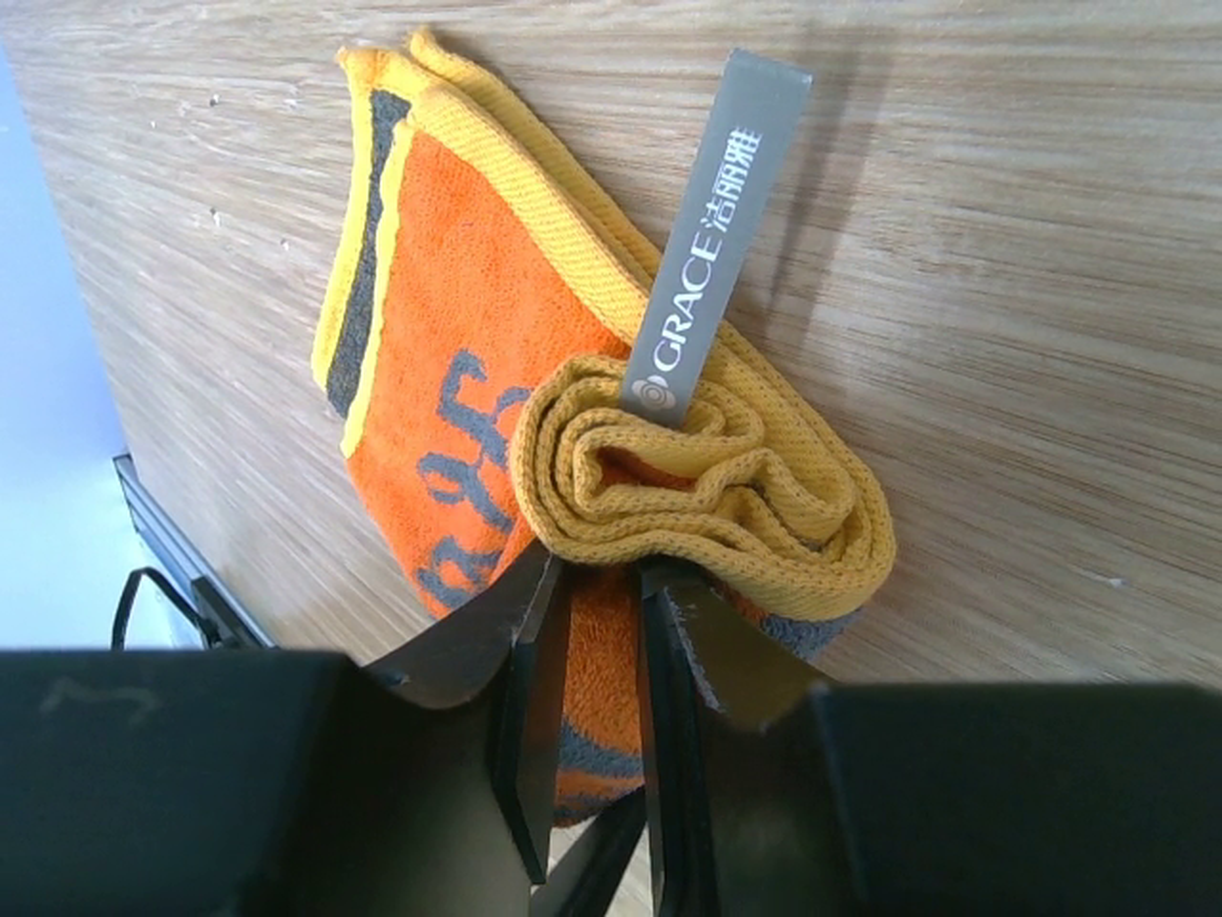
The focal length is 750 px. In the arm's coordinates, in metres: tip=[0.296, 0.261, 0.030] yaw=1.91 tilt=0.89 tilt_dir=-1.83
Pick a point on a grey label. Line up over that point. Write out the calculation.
Grey label: pixel (760, 96)
Spot straight below the gripper: (669, 514)
Offset right in the picture ~ 0.028 m
Offset up in the picture ~ 0.081 m
Picture right, in the arm's axes = (cos(yaw), sin(yaw)) = (cos(1.91), sin(1.91)) = (-0.333, 0.943)
Picture up, in the arm's axes = (-sin(yaw), cos(yaw)) = (-0.943, -0.333)
Move = offset right * picture right + offset up * picture up = 0.028 * (-0.333, 0.943) + 0.081 * (-0.943, -0.333) = (-0.086, -0.001) m
Target = tip + move = (0.296, 0.261) + (-0.086, -0.001) = (0.210, 0.260) m
Distance to move = sqrt((-0.086)**2 + (-0.001)**2) = 0.086 m
Lined up to begin with (within 0.02 m)? 0.086 >= 0.02, so no
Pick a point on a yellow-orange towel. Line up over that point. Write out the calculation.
Yellow-orange towel: pixel (489, 285)
Spot straight below the gripper: (669, 514)
Offset right in the picture ~ -0.039 m
Offset up in the picture ~ 0.046 m
Picture right, in the arm's axes = (cos(yaw), sin(yaw)) = (cos(1.91), sin(1.91)) = (-0.333, 0.943)
Picture up, in the arm's axes = (-sin(yaw), cos(yaw)) = (-0.943, -0.333)
Move = offset right * picture right + offset up * picture up = -0.039 * (-0.333, 0.943) + 0.046 * (-0.943, -0.333) = (-0.030, -0.052) m
Target = tip + move = (0.296, 0.261) + (-0.030, -0.052) = (0.266, 0.209) m
Distance to move = sqrt((-0.030)**2 + (-0.052)**2) = 0.060 m
Lined up to begin with (within 0.02 m)? 0.060 >= 0.02, so no
